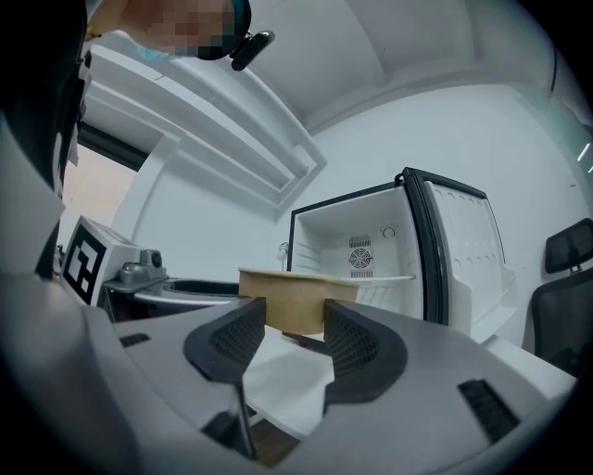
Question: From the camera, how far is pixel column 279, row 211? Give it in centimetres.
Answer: Maybe 123.4 cm.

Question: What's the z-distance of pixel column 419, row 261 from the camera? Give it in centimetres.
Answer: Roughly 26.0 cm from the viewpoint.

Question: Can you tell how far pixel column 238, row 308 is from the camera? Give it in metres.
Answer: Looks like 0.085 m.

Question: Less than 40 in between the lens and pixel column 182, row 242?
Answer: yes

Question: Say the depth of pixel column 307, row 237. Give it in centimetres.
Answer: Maybe 57.0 cm.

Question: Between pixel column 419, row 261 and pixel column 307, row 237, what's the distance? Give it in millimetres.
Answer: roughly 395 mm

